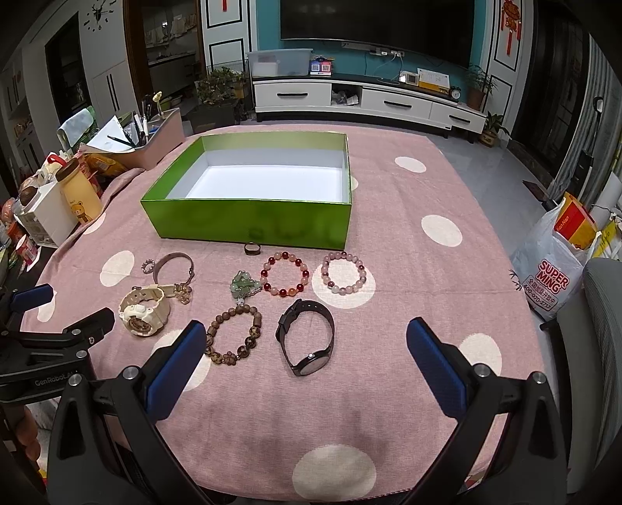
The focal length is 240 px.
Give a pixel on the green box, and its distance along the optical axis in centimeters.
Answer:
[249,222], 27.5 centimeters

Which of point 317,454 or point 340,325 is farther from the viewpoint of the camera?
point 340,325

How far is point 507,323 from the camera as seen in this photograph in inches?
8.66

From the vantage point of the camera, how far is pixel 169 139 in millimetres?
495

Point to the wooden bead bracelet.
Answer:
(235, 334)

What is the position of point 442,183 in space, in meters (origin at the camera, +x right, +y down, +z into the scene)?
(0.271, -0.138, 0.411)

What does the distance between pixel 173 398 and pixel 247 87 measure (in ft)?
7.08

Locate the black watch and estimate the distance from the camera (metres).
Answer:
[307, 338], 0.226 metres

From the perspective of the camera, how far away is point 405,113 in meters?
1.59

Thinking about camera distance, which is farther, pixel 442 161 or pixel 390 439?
pixel 442 161

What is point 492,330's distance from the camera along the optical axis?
21.7 centimetres

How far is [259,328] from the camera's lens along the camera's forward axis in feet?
0.76

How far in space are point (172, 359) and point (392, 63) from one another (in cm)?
232.1

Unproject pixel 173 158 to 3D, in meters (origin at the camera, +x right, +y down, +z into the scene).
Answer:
(-0.327, -0.230, 0.486)

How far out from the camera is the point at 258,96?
1.55m

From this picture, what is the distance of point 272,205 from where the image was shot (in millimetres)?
252

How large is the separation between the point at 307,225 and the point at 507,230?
52.13 inches

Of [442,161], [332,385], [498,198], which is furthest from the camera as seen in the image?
[498,198]

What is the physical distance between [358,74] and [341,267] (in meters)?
2.10

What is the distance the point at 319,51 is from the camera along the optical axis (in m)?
1.48
